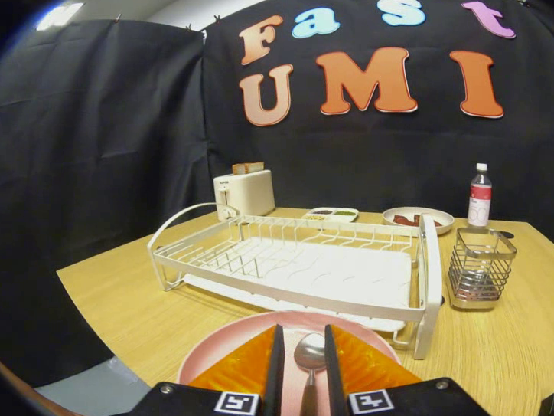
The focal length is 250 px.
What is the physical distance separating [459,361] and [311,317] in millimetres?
169

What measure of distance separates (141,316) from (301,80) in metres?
0.955

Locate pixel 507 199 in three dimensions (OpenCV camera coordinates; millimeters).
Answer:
(713, -50, 536)

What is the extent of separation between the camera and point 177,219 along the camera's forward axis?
1054mm

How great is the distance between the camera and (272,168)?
1.000 meters

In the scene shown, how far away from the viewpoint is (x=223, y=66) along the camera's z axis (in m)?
1.022

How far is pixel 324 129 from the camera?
2.765 feet

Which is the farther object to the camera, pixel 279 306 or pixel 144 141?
pixel 144 141

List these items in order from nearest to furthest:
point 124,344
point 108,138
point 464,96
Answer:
point 124,344 → point 464,96 → point 108,138

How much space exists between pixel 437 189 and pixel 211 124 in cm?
101.9

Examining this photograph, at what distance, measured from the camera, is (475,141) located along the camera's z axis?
566mm

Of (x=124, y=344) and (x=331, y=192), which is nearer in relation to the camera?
(x=124, y=344)

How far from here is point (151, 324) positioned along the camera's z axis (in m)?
0.271

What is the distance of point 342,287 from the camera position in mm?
327

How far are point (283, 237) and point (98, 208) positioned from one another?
30.90 inches

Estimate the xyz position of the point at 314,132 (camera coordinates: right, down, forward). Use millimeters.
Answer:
(128, -317, 865)

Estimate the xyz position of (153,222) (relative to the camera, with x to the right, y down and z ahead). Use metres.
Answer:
(-0.542, 0.063, 1.003)

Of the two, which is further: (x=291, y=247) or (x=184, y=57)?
(x=184, y=57)

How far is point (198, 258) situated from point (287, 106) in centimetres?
74.4

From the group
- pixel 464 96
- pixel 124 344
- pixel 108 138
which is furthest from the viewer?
pixel 108 138

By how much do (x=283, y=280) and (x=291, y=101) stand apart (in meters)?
0.791

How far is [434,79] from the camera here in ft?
1.918

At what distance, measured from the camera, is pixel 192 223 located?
0.808 m
